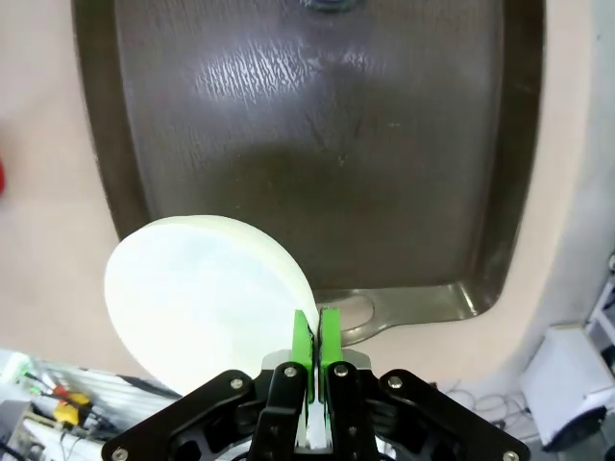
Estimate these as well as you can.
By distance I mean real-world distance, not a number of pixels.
Please estimate how far the spot at pixel x=155, y=284 lies from the spot at pixel x=468, y=193. -> 21.0 centimeters
Along the camera's viewing axis, how much farther is the spot at pixel x=468, y=193 than the spot at pixel x=251, y=417? -> 13.3 centimeters
Given 8 centimeters, is the spot at pixel x=155, y=284 nearer the camera than that? -> No
